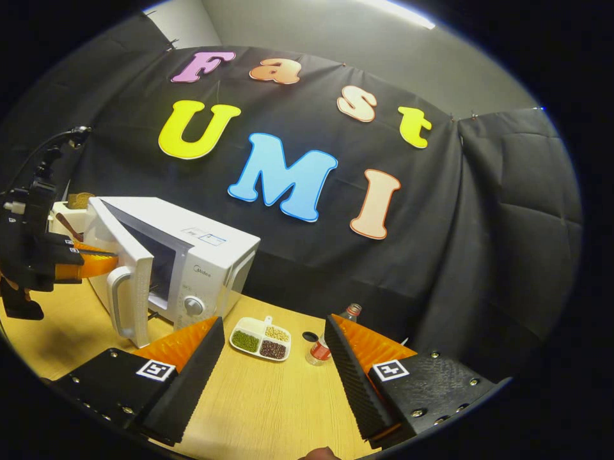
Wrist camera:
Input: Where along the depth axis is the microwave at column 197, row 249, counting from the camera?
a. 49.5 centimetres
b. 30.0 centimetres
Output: b
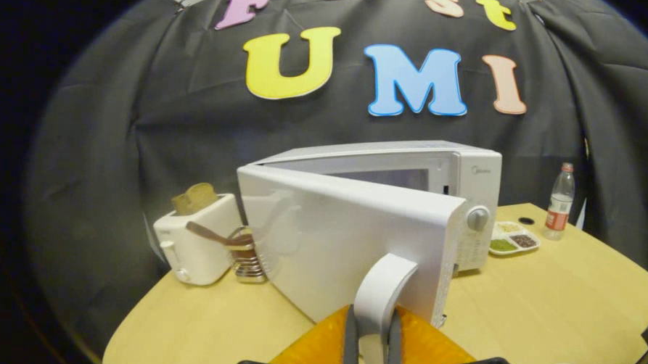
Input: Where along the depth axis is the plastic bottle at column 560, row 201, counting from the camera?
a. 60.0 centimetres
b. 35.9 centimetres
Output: b
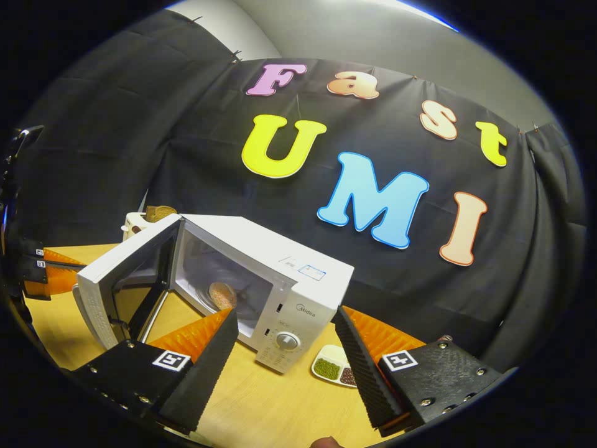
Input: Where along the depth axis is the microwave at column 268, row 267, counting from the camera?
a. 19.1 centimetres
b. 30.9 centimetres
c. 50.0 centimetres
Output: b
